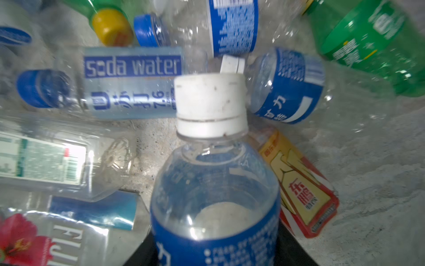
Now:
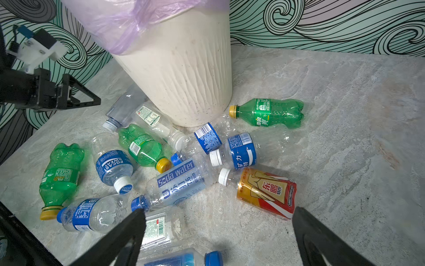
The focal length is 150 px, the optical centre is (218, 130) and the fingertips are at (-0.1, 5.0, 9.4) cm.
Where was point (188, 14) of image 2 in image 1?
out of view
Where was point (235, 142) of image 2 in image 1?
[291, 65]
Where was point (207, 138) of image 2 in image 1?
[232, 19]
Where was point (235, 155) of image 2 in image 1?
[275, 92]
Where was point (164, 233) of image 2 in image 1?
[78, 179]
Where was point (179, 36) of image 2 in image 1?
out of view
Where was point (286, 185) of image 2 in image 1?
[327, 200]
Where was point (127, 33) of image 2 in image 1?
out of view
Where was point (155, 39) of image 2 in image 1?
out of view
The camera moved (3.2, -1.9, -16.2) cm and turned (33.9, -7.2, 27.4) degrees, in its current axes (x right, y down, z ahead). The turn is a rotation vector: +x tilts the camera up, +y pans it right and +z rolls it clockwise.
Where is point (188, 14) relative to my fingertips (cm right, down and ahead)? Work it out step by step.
Match in image 1: out of view, so can't triangulate
Estimated depth ~ 19.9 cm
Right of the camera ~ -4.0 cm
Down from the camera ~ -14.5 cm
Offset = (right, down, depth) - fingertips = (-4.0, -14.5, 19.9) - (-0.1, 5.0, 9.4) = (-3.9, -19.5, 10.5) cm
Would closing now pinch that exact spot? no
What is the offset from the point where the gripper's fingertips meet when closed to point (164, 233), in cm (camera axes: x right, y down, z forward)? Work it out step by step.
Match in image 1: (78, 179)
Lens distortion: small
With the camera's turn undone = (78, 179) rotated by (-33.9, 7.2, -27.4) degrees = (110, 414)
Parallax in y = 414 - 233 = 181 px
Pixels from centre = 414 - 130 = 284 px
Depth = (focal length * move down - pixels from centre * move ahead) / parallax = (150 * (-1.9) - 284 * (-16.2)) / 181 = (-285 - (-4600.8)) / 181 = 4315.8 / 181 = 23.8 cm
Right of the camera ~ -8.7 cm
Down from the camera ~ 15.3 cm
Offset = (right, down, depth) - fingertips = (-8.7, 15.3, 23.8) - (-0.1, 5.0, 9.4) = (-8.6, 10.3, 14.4) cm
Would closing now pinch that exact spot? no
